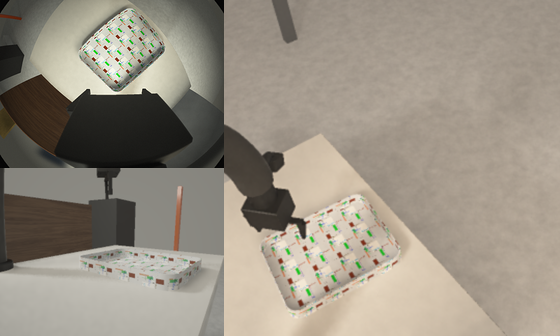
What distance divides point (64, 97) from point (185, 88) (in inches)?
32.94

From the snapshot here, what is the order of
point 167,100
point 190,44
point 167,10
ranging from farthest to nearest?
point 190,44, point 167,10, point 167,100

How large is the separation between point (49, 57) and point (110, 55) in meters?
0.284

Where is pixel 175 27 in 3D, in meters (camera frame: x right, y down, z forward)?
(1.126, -1.008, 0.896)

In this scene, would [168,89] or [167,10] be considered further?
[167,10]

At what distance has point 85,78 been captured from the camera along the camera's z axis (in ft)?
1.058

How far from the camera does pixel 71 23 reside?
0.240 metres

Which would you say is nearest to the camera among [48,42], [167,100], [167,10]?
[48,42]

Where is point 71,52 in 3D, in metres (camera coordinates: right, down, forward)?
(-0.161, -0.125, 0.284)

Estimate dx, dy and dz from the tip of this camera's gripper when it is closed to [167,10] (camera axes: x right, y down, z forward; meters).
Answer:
(0.969, -1.303, 0.657)

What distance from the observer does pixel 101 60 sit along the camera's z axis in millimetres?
296

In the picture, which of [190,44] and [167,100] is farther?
[190,44]

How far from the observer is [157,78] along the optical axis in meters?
0.325

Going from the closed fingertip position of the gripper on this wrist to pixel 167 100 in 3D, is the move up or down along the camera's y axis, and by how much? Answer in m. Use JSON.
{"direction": "down", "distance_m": 0.078}

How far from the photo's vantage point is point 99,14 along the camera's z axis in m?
0.233

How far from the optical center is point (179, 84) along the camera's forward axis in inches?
13.22

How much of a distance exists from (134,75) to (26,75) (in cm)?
226.0

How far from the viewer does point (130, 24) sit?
24.6cm

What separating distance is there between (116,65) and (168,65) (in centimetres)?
23.9

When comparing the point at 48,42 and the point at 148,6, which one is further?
the point at 148,6

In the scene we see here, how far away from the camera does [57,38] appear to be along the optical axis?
25.9cm

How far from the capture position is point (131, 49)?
11.07 inches

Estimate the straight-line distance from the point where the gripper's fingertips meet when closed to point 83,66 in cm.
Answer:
22.5

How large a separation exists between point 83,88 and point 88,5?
361 millimetres

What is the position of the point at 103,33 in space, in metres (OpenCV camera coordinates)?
(-0.030, -0.182, 0.261)

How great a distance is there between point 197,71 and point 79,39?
7.567 feet

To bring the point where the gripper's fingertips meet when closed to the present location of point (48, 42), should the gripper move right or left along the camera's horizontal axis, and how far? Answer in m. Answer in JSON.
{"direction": "left", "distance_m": 0.297}
